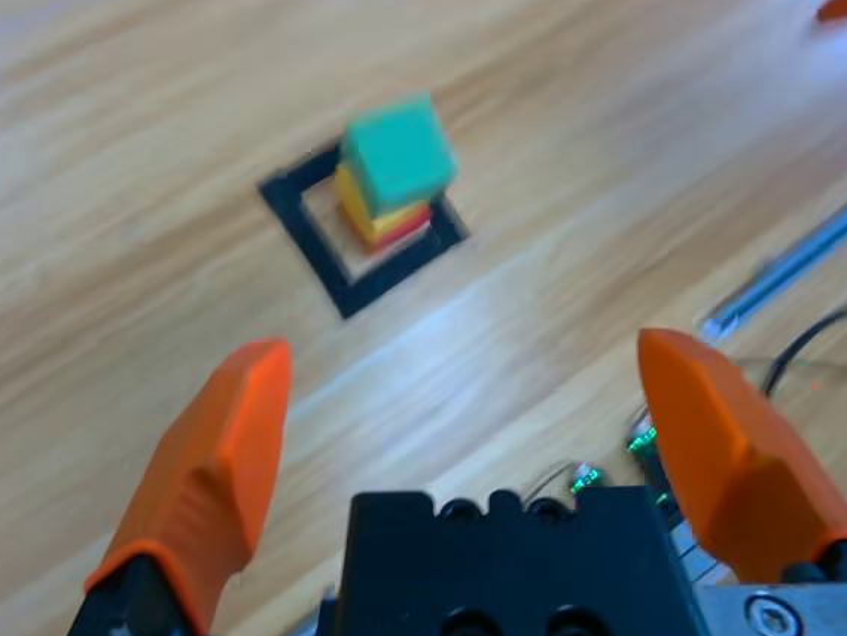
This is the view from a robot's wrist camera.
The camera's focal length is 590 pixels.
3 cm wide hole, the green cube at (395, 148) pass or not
No
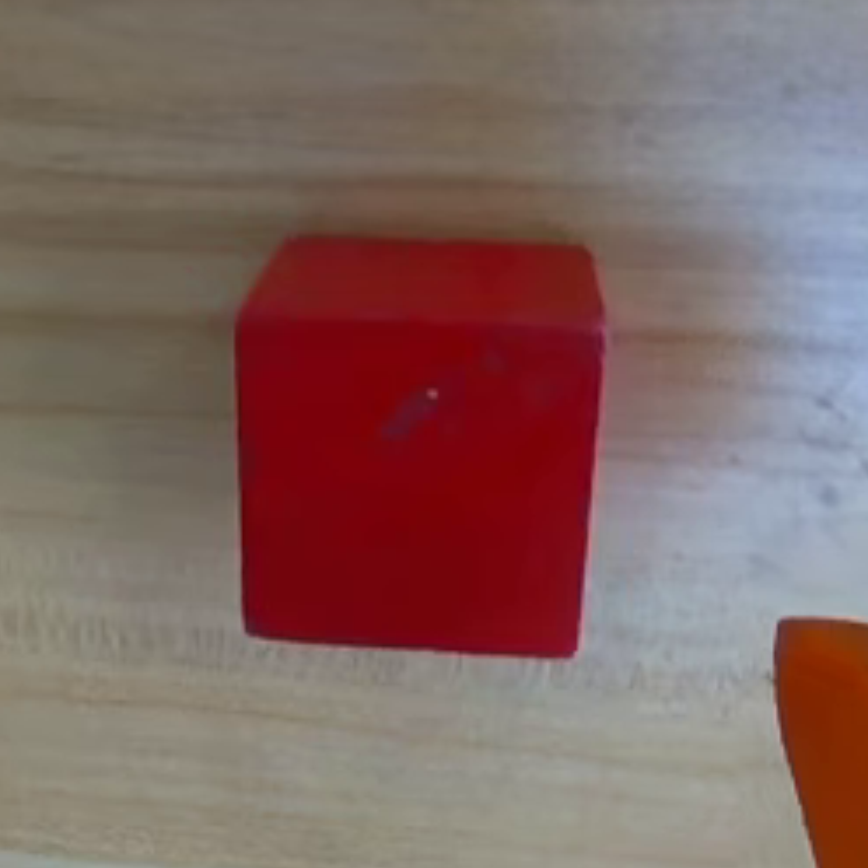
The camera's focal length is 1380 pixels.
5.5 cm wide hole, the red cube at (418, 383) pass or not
Yes
